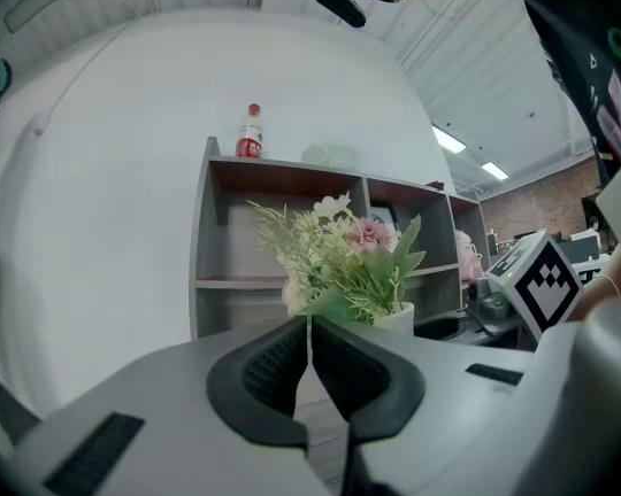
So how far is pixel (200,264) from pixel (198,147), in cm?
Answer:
It's about 35.9 centimetres.
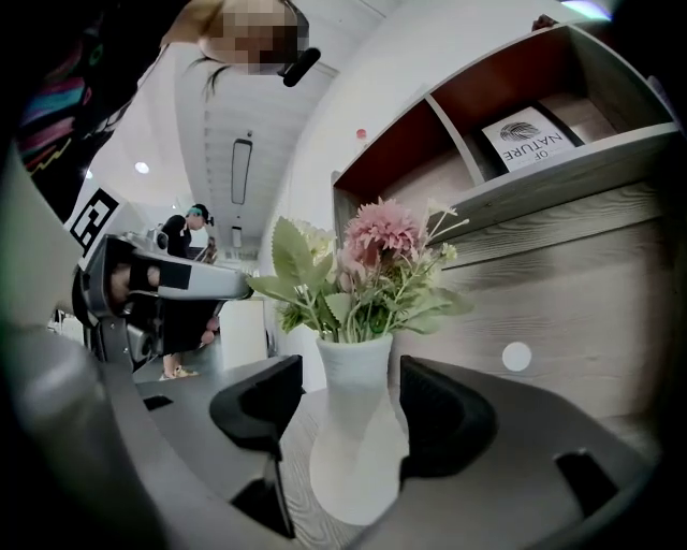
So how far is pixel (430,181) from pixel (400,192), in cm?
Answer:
It's about 9.2 centimetres.
